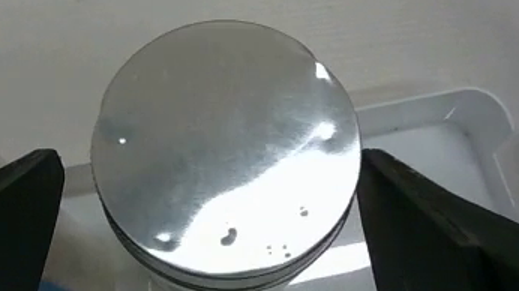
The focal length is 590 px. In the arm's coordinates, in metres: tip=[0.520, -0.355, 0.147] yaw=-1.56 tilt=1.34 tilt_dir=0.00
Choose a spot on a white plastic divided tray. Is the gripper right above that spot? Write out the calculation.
White plastic divided tray: at (450, 134)
Spot straight below the gripper: (205, 163)
Error right in the picture: about 0.120 m
Error up in the picture: about 0.058 m
Picture right, in the arm's axes = (cos(yaw), sin(yaw)) = (cos(-1.56), sin(-1.56)) = (0.011, -1.000)
Picture up, in the arm's axes = (-sin(yaw), cos(yaw)) = (1.000, 0.011)
Move = error right * picture right + error up * picture up = 0.120 * (0.011, -1.000) + 0.058 * (1.000, 0.011) = (0.059, -0.119) m
Target = tip + move = (0.520, -0.355) + (0.059, -0.119) = (0.579, -0.474) m
Distance to move = sqrt(0.059^2 + (-0.119)^2) = 0.133 m
Lined up (within 0.02 m)? 0.133 >= 0.02, so no
